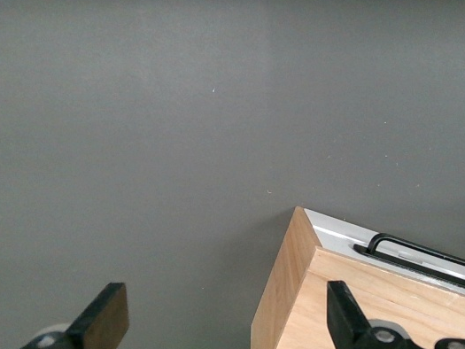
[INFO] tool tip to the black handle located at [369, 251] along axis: 30.1 cm
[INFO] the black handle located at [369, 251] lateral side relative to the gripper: Right
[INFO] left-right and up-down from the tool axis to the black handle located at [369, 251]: Right 17.4 cm, down 6.9 cm
